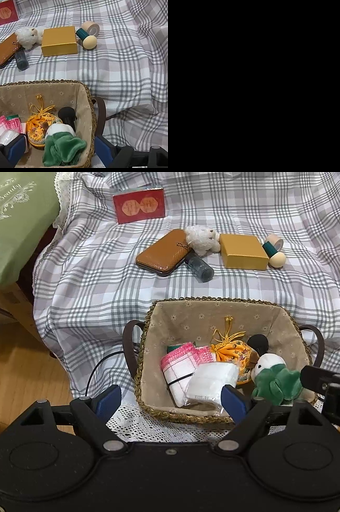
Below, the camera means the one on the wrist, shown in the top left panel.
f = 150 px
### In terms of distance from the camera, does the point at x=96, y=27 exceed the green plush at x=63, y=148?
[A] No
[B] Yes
B

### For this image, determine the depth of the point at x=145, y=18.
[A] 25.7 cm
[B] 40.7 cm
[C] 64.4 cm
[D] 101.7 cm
B

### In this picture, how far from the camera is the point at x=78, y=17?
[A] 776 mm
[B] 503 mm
B

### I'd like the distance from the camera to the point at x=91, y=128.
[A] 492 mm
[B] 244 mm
B

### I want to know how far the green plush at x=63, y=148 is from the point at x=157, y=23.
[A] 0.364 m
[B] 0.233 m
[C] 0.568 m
A

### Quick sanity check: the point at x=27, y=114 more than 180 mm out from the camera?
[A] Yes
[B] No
A

